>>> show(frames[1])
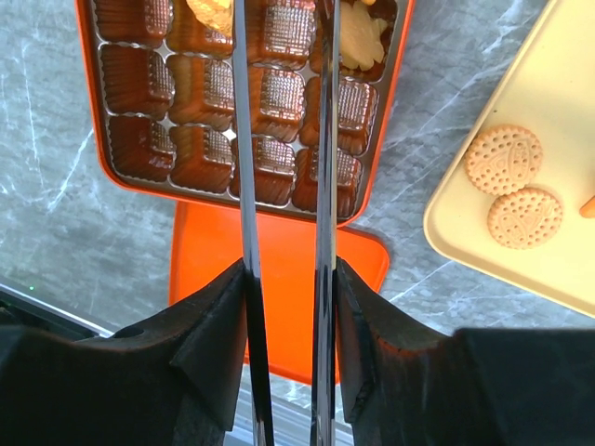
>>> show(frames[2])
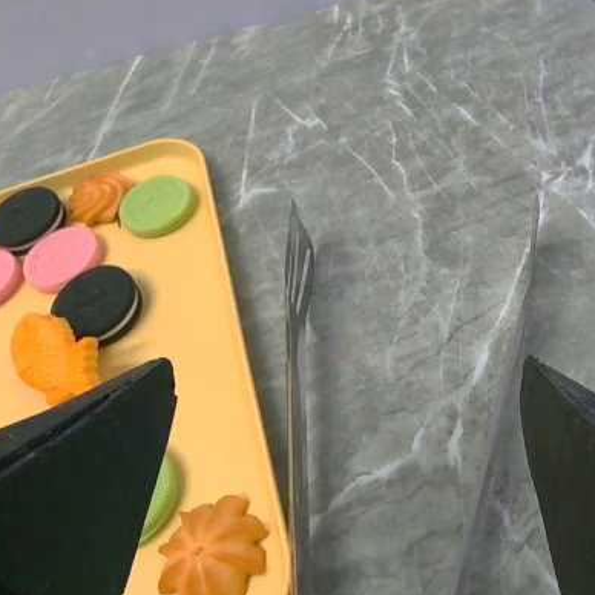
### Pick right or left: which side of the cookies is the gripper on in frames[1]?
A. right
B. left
B.

